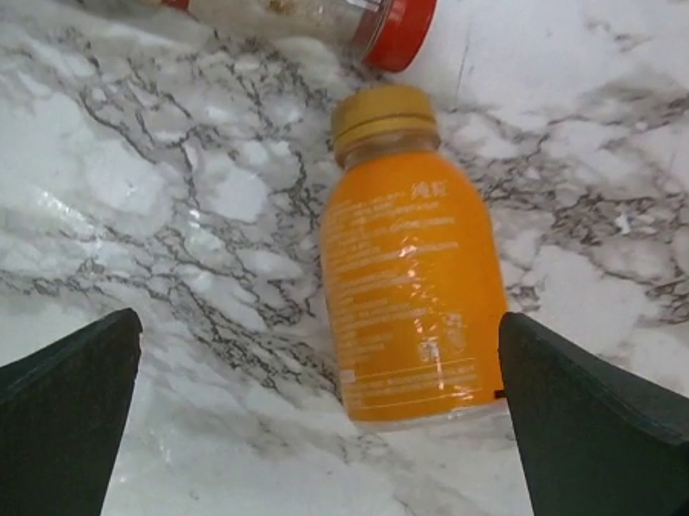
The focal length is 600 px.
Prompt: left or right to line up w/ the orange bottle at (418,304)?
Response: right

Prompt: In the direction the gripper is pointing, how far off is the orange bottle at (418,304)?
Response: 27 millimeters

